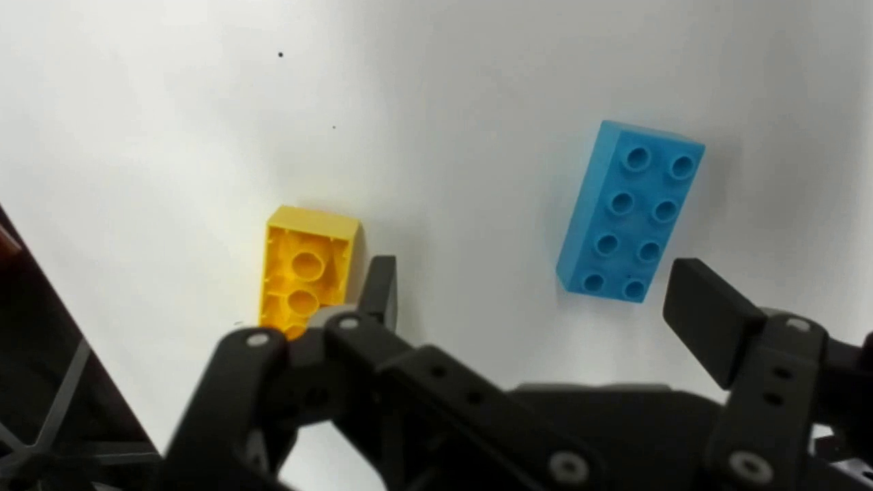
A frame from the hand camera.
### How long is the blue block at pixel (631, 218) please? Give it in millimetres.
I'd say 61 mm.

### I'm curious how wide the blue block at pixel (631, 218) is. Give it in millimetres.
Just about 34 mm.

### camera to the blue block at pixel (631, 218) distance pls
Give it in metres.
About 0.177 m from the camera.

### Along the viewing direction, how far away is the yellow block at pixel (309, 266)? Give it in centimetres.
Estimated at 19.0 cm.

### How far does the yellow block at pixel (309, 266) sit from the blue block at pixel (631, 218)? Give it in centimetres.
My estimate is 11.9 cm.

